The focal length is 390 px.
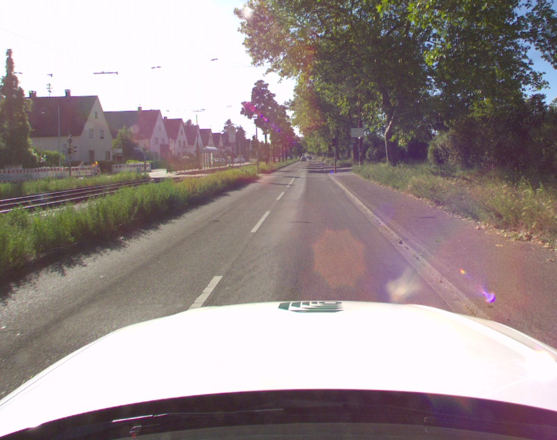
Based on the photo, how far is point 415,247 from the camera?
607 centimetres

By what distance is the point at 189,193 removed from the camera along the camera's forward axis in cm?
1326

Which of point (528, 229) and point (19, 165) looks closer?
point (528, 229)

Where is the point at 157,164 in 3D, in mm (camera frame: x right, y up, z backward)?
(-19768, 9315, -64666)

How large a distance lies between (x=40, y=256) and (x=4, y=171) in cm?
2878

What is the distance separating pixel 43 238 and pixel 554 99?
22055 mm

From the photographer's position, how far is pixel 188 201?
12.9m

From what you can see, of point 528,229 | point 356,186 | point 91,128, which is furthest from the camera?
point 91,128

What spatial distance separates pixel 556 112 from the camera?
16810 mm

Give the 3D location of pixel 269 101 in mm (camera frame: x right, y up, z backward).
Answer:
(-1110, 14627, -46941)

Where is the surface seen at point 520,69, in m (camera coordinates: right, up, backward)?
(10.84, 6.58, -15.77)

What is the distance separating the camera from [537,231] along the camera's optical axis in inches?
232

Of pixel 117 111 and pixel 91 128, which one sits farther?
pixel 117 111

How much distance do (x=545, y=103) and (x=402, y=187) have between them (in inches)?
423

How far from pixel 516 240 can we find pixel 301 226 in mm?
4026

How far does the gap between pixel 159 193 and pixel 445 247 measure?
24.4 feet

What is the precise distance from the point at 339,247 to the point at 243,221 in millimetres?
3532

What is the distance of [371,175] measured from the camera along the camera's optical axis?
20.3 meters

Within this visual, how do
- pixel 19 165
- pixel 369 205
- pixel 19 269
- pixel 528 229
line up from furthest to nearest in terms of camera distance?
pixel 19 165 > pixel 369 205 > pixel 528 229 > pixel 19 269

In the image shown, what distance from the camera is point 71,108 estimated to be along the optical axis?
2142 inches

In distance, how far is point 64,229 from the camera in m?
6.85

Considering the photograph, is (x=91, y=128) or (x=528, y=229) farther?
(x=91, y=128)

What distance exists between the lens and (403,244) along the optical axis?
663 cm
